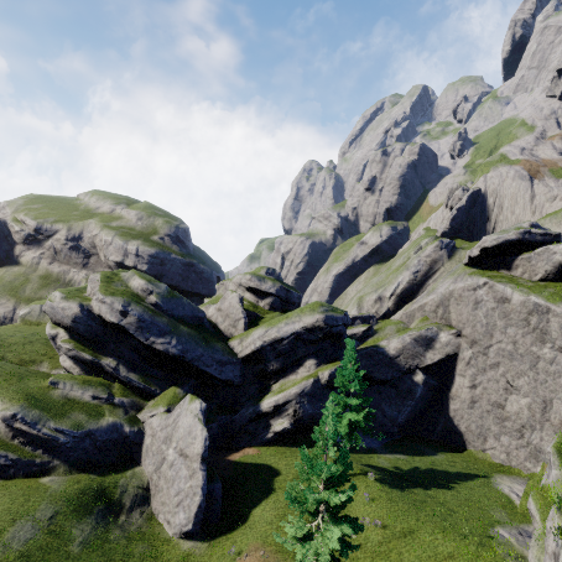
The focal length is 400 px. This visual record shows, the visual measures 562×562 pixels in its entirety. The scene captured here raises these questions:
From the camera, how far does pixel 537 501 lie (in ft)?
81.2

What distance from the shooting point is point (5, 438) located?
99.7ft

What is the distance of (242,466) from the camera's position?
33704 mm

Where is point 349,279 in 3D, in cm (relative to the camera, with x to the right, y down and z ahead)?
(1348, -35, 7522)

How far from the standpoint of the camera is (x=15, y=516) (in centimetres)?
2587

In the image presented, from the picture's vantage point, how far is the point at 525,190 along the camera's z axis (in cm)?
6089

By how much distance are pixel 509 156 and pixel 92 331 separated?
7257 cm

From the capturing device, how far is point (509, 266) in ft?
137

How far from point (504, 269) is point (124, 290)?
39.5 metres

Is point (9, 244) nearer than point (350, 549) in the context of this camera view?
No

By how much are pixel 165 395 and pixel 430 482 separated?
23661 mm

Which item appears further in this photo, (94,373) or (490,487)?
(94,373)

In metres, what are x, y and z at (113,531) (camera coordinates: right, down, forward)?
(-10.95, 16.59, 27.42)

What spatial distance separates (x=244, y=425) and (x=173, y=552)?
41.4ft

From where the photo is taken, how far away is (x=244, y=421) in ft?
125

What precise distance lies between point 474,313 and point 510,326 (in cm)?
389

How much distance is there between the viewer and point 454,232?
63.7 meters

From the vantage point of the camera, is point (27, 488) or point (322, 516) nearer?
point (322, 516)

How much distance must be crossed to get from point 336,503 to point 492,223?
194ft

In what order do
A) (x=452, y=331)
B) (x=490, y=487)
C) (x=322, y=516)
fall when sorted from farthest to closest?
(x=452, y=331) → (x=490, y=487) → (x=322, y=516)

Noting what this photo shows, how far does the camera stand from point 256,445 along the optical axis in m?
37.1

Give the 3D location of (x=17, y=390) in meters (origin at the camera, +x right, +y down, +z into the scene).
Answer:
(-20.26, 8.50, 32.52)

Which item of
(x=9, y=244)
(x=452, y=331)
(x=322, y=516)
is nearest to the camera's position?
(x=322, y=516)
